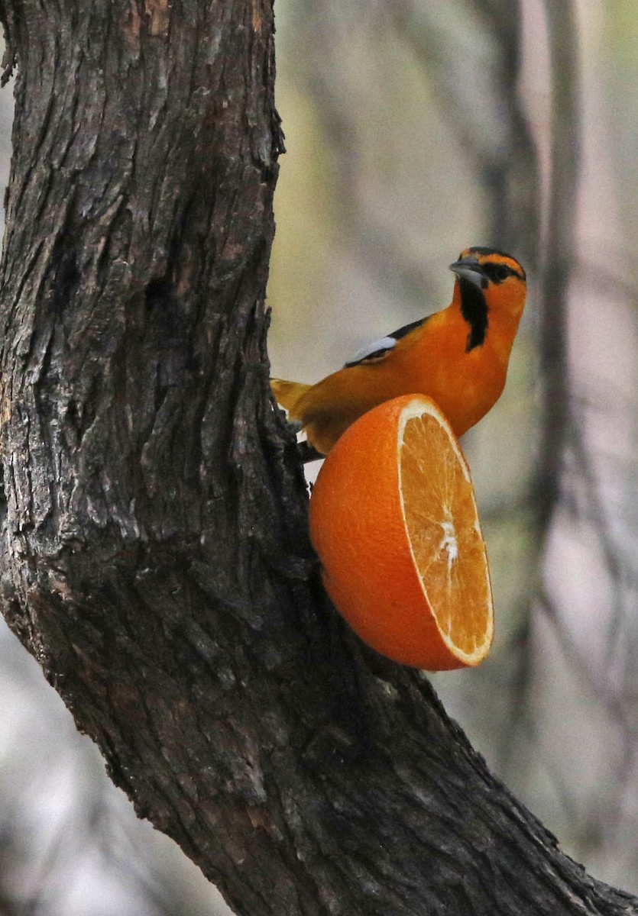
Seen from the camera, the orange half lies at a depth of 40.9 cm.
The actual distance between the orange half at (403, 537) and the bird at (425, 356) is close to 12.8 cm.
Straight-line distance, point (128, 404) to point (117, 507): 2.5 cm.
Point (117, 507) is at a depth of 39.9 cm.
